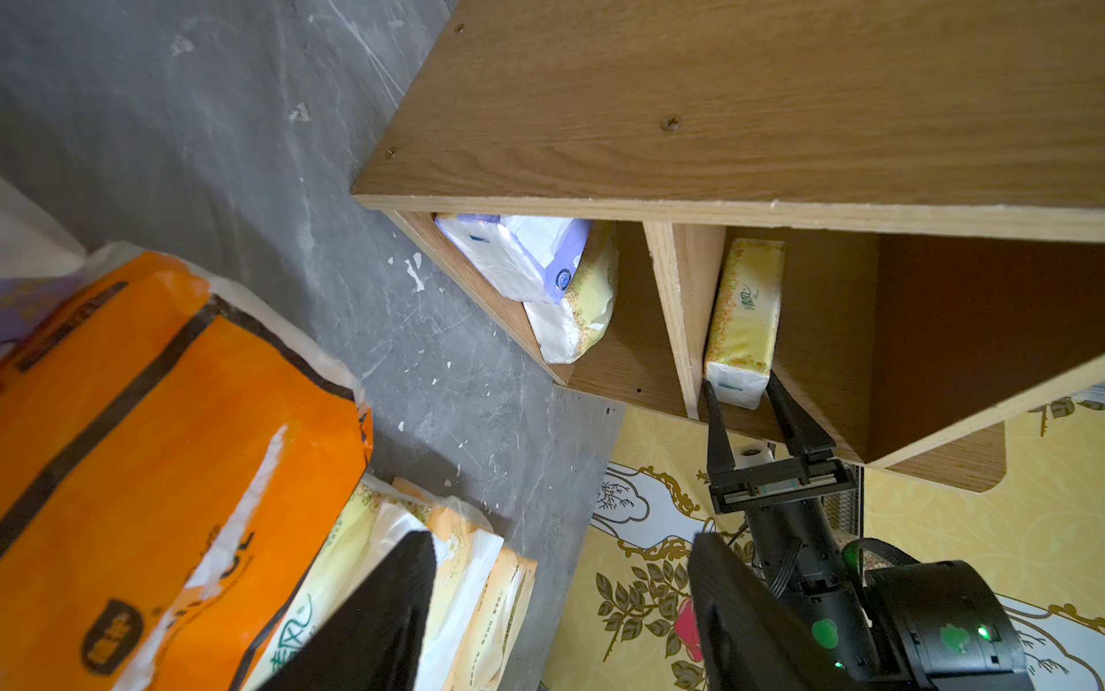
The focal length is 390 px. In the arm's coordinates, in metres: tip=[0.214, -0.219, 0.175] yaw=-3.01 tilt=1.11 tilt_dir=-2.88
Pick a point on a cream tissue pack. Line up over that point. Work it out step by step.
Cream tissue pack: pixel (750, 291)
Where the gripper would land: (316, 445)
Gap right in the image ≈ 0.309 m
Gap up in the image ≈ -0.005 m (as if seen from straight overhead; perspective puts the point's pixel above the landing spot)
Image right, in the arm's axes = (cos(yaw), sin(yaw)) = (cos(-3.01), sin(-3.01)) = (-0.991, -0.131)
Image up, in the arm's axes = (-sin(yaw), cos(yaw)) = (0.131, -0.991)
Move = gap right × image right + gap up × image up = 0.309 × (-0.991, -0.131) + (-0.005) × (0.131, -0.991) = (-0.307, -0.036) m
New position = tip + move = (0.214, -0.219) + (-0.307, -0.036) = (-0.093, -0.255) m
Length of the move = √((-0.307)² + (-0.036)²) = 0.309 m
Lined up before moving (within 0.02 m)? 0.309 ≥ 0.02, so no
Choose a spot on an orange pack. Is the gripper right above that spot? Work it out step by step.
Orange pack: pixel (186, 428)
Where the gripper would land: (316, 445)
Gap right in the image ≈ -0.030 m
Gap up in the image ≈ 0.025 m
Image right, in the arm's axes = (cos(yaw), sin(yaw)) = (cos(-3.01), sin(-3.01)) = (-0.991, -0.131)
Image up, in the arm's axes = (-sin(yaw), cos(yaw)) = (0.131, -0.991)
Move = gap right × image right + gap up × image up = -0.030 × (-0.991, -0.131) + 0.025 × (0.131, -0.991) = (0.033, -0.021) m
New position = tip + move = (0.214, -0.219) + (0.033, -0.021) = (0.247, -0.240) m
Length of the move = √(0.033² + (-0.021)²) = 0.039 m
Lined up (within 0.02 m)? 0.039 ≥ 0.02, so no
